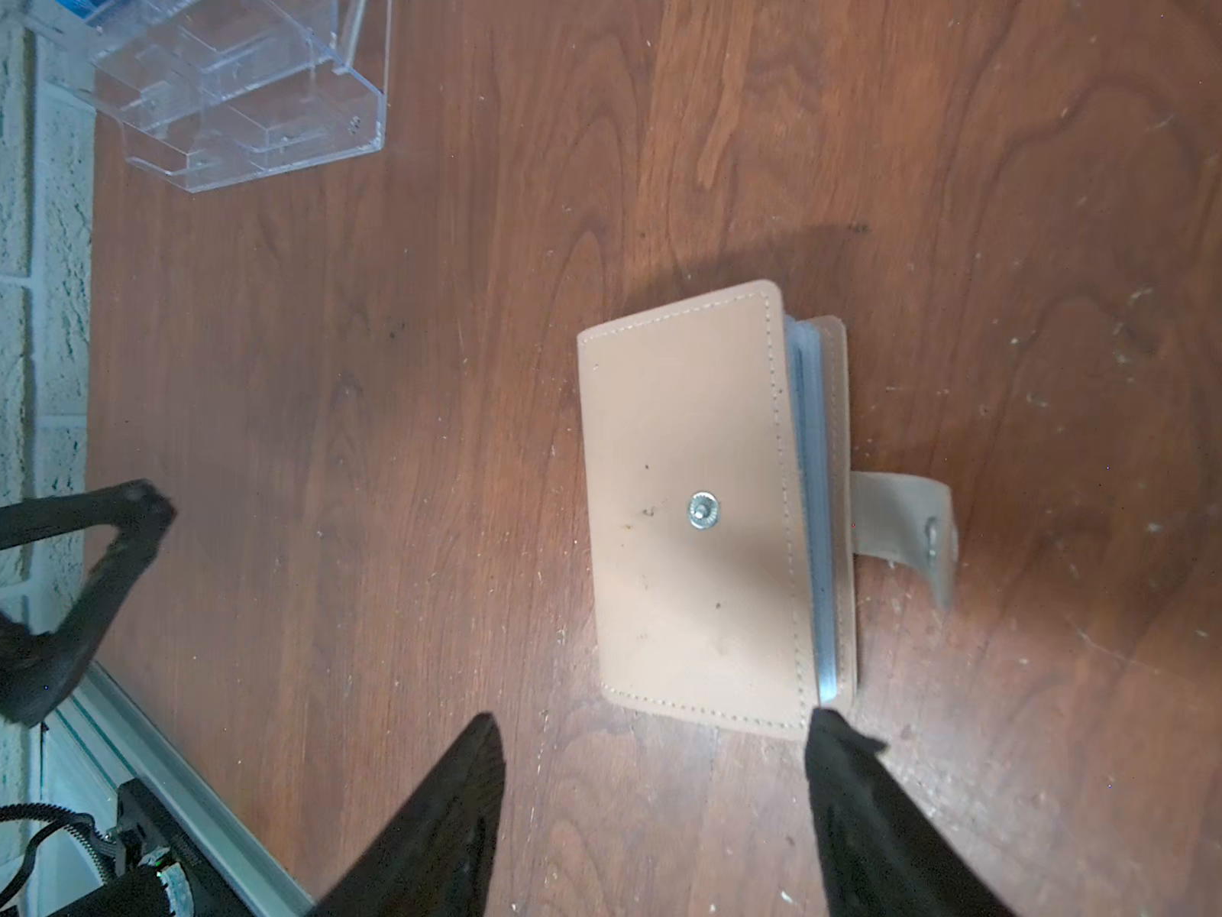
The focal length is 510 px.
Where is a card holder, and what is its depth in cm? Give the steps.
Pixel: (690, 444)
Endpoints: (589, 523), (951, 498)
Size in pixels = sqrt((951 - 589)^2 + (523 - 498)^2) = 363 px
Physical size ≈ 9.7 cm
Depth = focal length * physical size / size in pixels = 510 * 9.7 / 363 = 13.6 cm
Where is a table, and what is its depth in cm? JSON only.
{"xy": [348, 477], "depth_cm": 25.8}
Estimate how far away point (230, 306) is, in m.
0.31
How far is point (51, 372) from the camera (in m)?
0.46
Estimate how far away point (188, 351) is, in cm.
34.1
